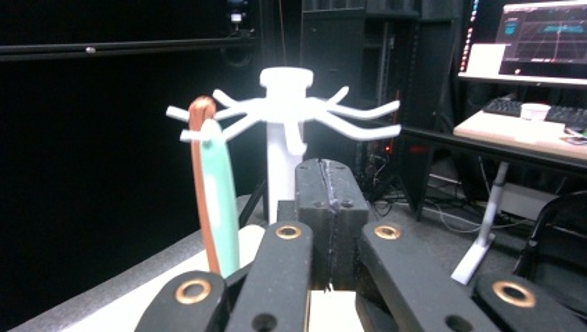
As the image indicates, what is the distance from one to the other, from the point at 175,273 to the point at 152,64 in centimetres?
89.0

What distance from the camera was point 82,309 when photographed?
3.776 feet

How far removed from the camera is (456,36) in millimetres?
1383

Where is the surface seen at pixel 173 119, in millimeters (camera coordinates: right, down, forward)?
(-519, -206, 1314)

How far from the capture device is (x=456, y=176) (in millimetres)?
2078

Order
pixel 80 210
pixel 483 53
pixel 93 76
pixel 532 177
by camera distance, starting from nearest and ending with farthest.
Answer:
pixel 93 76
pixel 80 210
pixel 483 53
pixel 532 177

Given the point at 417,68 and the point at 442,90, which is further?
the point at 417,68

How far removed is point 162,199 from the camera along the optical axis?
4.538 feet

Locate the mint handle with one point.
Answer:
[222,201]

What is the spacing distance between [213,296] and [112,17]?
1276mm

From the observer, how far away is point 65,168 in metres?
1.044

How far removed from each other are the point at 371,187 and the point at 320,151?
470 millimetres

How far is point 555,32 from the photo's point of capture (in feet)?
3.745

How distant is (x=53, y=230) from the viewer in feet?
3.488

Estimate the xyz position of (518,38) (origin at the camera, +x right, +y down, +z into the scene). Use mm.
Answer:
(926, -527, 1218)

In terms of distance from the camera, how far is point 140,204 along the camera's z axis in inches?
51.13

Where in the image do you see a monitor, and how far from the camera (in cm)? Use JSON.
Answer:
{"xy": [547, 35], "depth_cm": 115.9}

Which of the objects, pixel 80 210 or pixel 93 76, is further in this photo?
pixel 80 210

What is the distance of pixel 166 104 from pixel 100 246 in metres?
0.644
